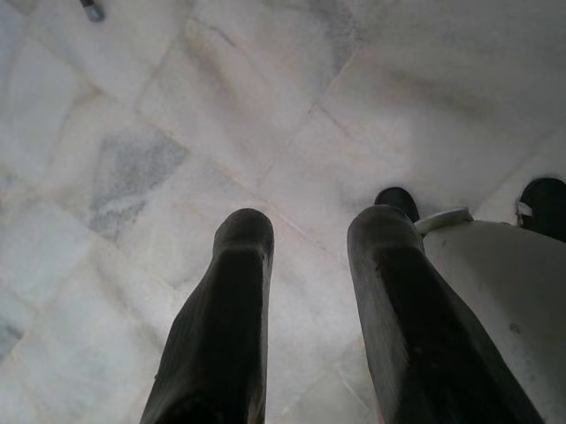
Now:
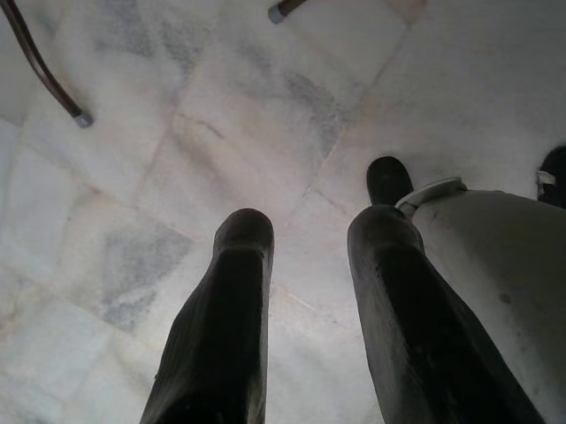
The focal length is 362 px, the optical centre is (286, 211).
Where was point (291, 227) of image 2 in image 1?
[292, 145]
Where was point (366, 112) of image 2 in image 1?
[382, 33]
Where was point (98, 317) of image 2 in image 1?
[83, 223]
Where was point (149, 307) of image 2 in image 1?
[136, 217]
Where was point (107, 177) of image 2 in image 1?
[111, 77]
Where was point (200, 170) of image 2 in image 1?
[207, 77]
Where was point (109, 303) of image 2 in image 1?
[96, 209]
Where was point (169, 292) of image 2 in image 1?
[159, 203]
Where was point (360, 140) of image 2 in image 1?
[372, 61]
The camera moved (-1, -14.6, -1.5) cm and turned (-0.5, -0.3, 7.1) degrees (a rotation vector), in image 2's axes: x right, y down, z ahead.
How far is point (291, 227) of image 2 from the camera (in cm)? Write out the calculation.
Same point in image 1: (292, 145)
Lens distortion: small
With the camera's turn undone = (292, 145) rotated by (0.5, 0.3, -7.1) degrees = (285, 141)
Shift in y = 141 - 227 = -86 px
Pixels from centre = 141 - 211 = -70 px
Depth = (focal length × move down - pixels from centre × move ahead) / shift = (362 × (-14.6) - (-70) × (-1.5)) / (-86) = (-5285.2 - 105) / (-86) = -5390.2 / (-86) = 62.7 cm
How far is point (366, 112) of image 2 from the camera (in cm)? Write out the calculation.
Same point in image 1: (382, 33)
Lens distortion: small
With the camera's turn undone = (382, 33) rotated by (0.5, 0.3, -7.1) degrees = (361, 18)
Shift in y = 18 - 112 = -94 px
Pixels from centre = 18 - 211 = -193 px
Depth = (focal length × move down - pixels from centre × move ahead) / shift = (362 × (-14.6) - (-193) × (-1.5)) / (-94) = (-5285.2 - 289.5) / (-94) = -5574.7 / (-94) = 59.3 cm
